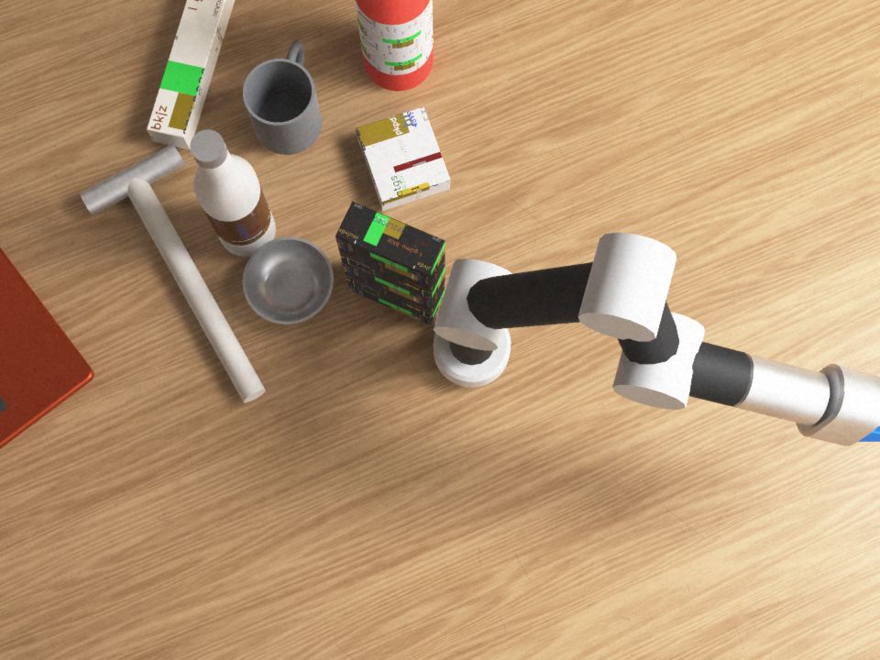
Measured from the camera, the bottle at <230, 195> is one hundred sixteen centimetres away.
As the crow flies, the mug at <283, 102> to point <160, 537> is forty-eight centimetres.
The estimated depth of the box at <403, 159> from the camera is one hundred thirty-one centimetres.
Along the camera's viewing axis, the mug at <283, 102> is one hundred thirty-five centimetres out.
